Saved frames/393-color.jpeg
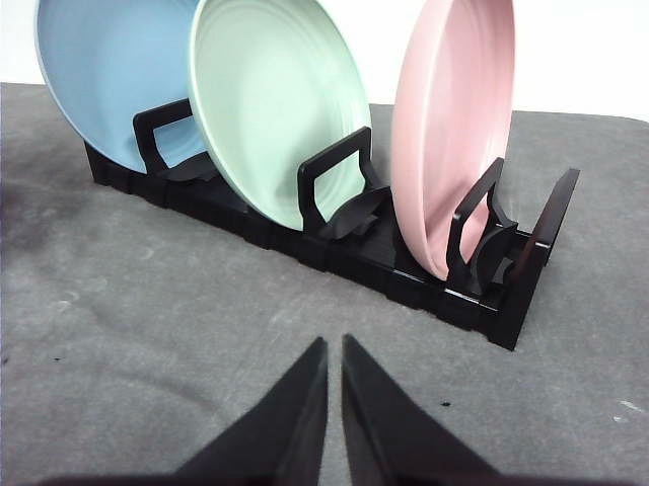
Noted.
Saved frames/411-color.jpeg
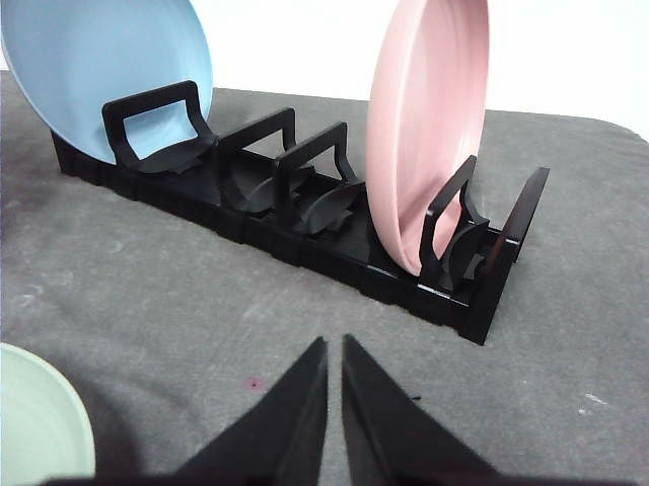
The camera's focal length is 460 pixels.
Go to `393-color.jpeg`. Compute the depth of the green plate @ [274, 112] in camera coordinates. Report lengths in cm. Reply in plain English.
Looks like 37.1 cm.
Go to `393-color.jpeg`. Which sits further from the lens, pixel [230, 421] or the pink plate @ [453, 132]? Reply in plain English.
It would be the pink plate @ [453, 132].
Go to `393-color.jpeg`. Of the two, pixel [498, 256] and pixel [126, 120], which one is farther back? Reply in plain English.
I'd go with pixel [126, 120].
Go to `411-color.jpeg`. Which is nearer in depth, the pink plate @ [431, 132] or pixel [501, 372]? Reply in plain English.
Pixel [501, 372] is in front.
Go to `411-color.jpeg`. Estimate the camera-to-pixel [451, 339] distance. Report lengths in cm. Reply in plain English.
About 29.3 cm.
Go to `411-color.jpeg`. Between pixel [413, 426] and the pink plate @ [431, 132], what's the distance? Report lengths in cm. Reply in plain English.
approx 30.7 cm
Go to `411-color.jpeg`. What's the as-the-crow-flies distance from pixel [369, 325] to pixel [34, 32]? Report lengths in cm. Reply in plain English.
The distance is about 33.9 cm.
